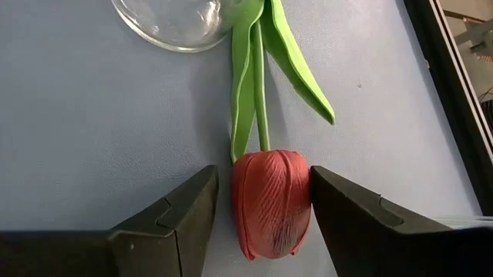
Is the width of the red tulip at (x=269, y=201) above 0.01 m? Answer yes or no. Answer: yes
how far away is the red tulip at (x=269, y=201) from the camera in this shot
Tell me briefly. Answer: I'd say 0.092 m.
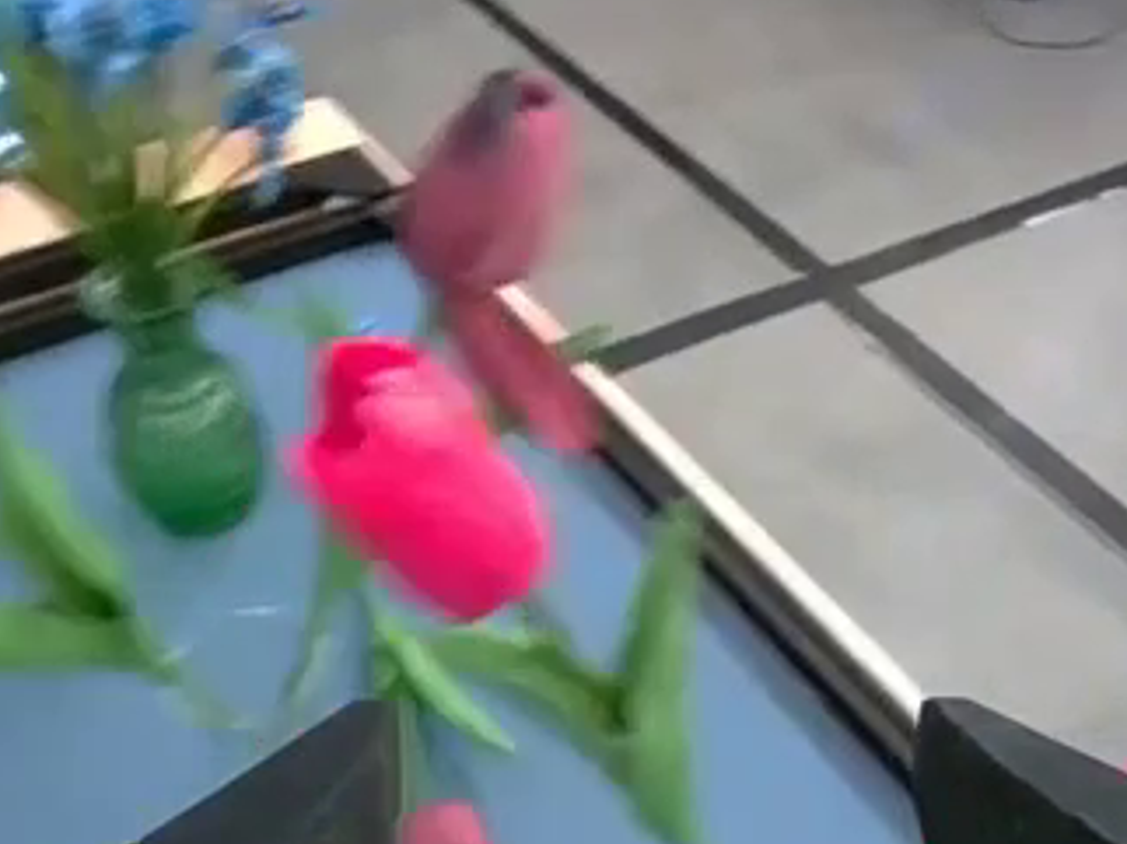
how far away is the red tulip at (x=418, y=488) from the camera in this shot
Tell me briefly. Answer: I'd say 0.158 m.
